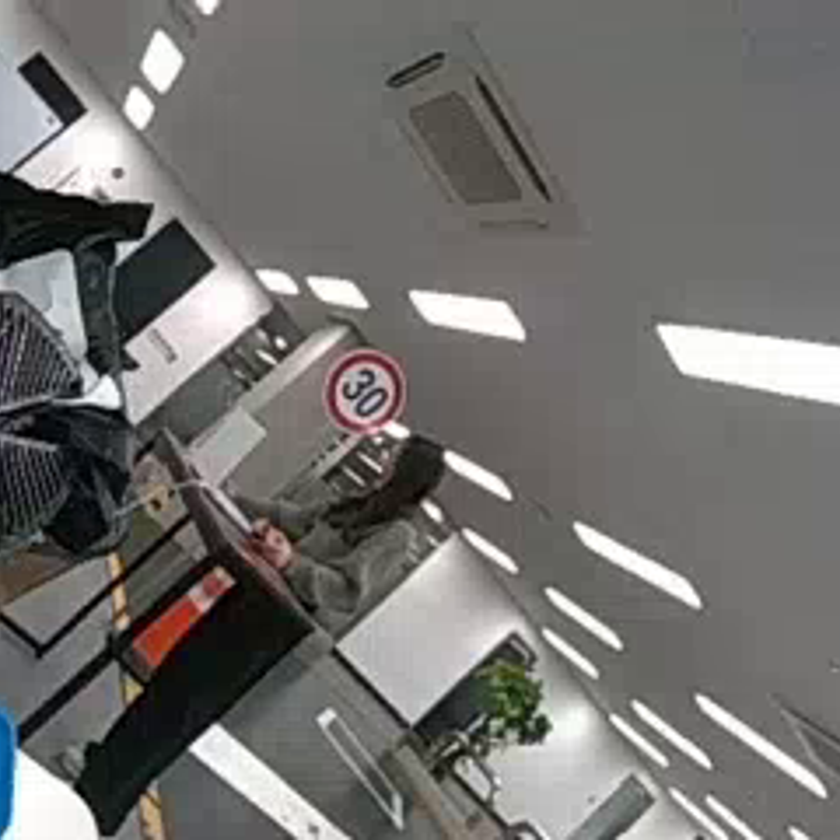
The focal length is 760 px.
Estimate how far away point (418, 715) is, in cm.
759.4
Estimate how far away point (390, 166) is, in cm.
401.4
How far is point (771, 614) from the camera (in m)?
4.067
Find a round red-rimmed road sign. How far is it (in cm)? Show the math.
Pixel: (365, 390)
Endpoints: (364, 348), (364, 432)
Apparent size = 432 - 348 = 84 px
Actual size: about 46.1 cm
Depth = focal length * actual size / apparent size = 760 * 46.1 / 84 = 417.1 cm
